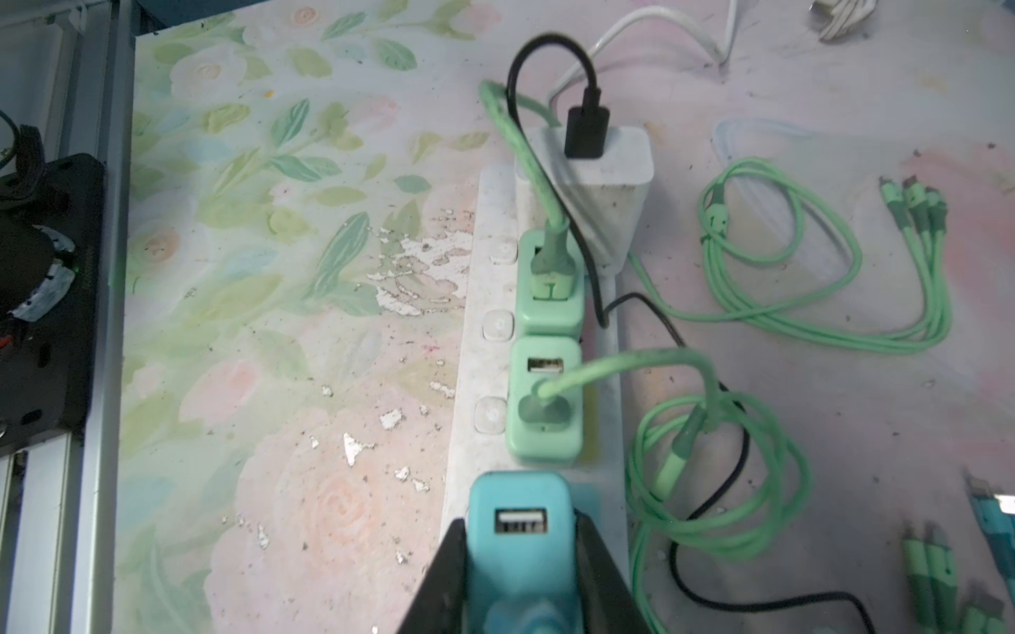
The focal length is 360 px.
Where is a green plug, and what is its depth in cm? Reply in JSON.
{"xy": [555, 269], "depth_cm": 12.4}
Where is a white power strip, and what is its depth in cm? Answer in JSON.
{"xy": [477, 452], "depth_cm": 15.9}
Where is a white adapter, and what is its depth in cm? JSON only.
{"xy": [600, 186], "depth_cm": 13.9}
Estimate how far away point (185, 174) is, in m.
0.266
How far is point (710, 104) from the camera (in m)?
0.271
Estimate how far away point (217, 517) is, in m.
0.182
